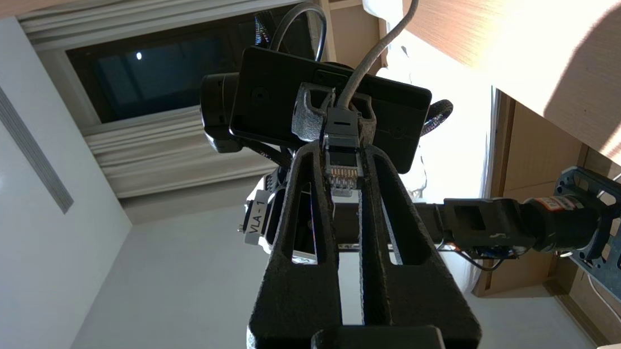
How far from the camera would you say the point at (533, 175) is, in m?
1.57m
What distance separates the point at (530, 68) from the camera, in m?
0.56m
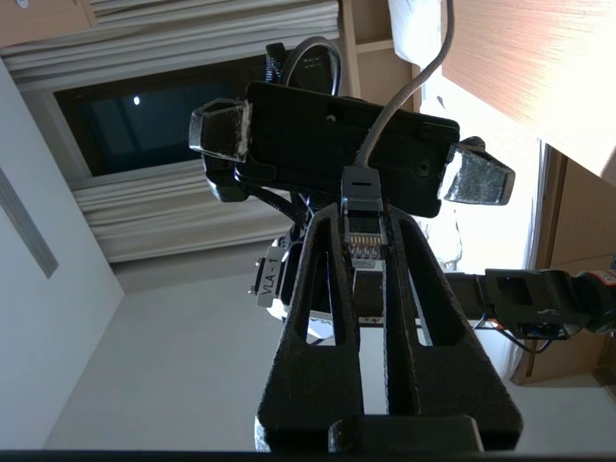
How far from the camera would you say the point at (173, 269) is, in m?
3.39m
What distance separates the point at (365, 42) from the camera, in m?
2.32m
